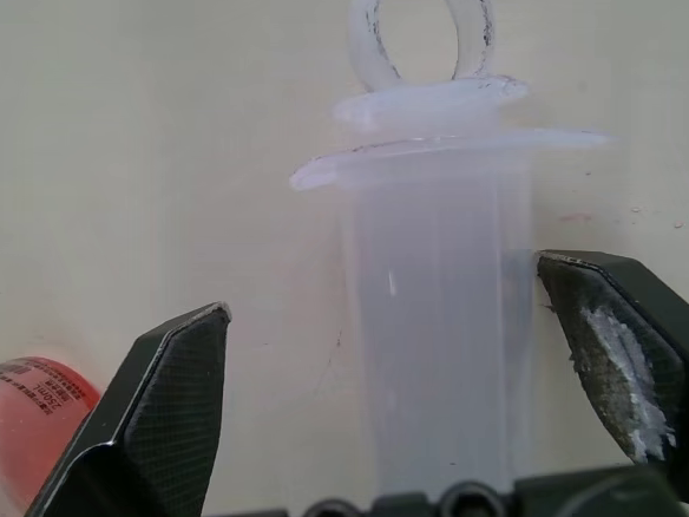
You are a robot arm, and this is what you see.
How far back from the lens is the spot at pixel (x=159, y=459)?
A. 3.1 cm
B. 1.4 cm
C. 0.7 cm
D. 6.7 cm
D. 6.7 cm

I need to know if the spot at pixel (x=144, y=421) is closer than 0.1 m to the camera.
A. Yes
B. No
A. Yes

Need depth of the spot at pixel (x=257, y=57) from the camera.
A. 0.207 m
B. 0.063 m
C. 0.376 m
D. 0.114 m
D. 0.114 m

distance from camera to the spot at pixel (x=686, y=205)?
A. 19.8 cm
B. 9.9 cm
B. 9.9 cm

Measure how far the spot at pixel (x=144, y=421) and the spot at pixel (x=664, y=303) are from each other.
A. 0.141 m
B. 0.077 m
B. 0.077 m

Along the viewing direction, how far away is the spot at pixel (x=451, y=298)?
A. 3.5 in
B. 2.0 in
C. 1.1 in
A. 3.5 in

